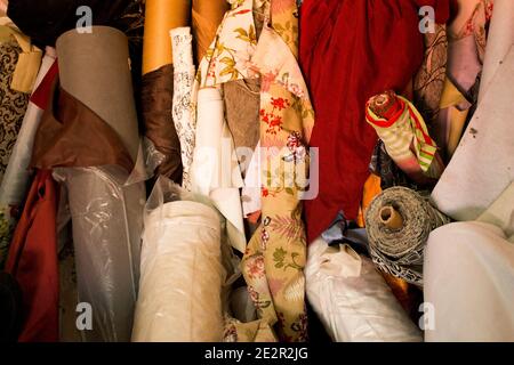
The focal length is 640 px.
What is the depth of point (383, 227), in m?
1.535
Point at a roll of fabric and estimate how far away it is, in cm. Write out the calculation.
Position in the image: (98, 172)
Edges: (85, 33), (112, 339)
Apparent span = sqrt((112 - 85)^2 + (339 - 33)^2) = 307 px
Actual span ≈ 83.0 cm
Distance from the camera = focal length * actual span / apparent span = 640 * 83.0 / 307 = 173.0 cm
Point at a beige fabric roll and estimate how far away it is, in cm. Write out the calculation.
Position in the image: (181, 276)
Edges: (176, 341), (186, 201)
Apparent span = sqrt((186 - 176)^2 + (341 - 201)^2) = 140 px
Actual span ≈ 34.6 cm
Distance from the camera = focal length * actual span / apparent span = 640 * 34.6 / 140 = 158.2 cm
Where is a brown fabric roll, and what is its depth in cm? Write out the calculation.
Position in the image: (161, 120)
Edges: (154, 71), (171, 179)
Apparent span = sqrt((171 - 154)^2 + (179 - 71)^2) = 109 px
Actual span ≈ 33.1 cm
Distance from the camera = focal length * actual span / apparent span = 640 * 33.1 / 109 = 194.3 cm
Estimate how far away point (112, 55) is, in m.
1.824
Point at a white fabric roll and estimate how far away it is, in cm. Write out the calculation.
Position in the image: (218, 164)
Edges: (202, 89), (234, 248)
Apparent span = sqrt((234 - 202)^2 + (248 - 89)^2) = 162 px
Actual span ≈ 46.0 cm
Distance from the camera = focal length * actual span / apparent span = 640 * 46.0 / 162 = 181.7 cm
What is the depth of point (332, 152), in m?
1.708
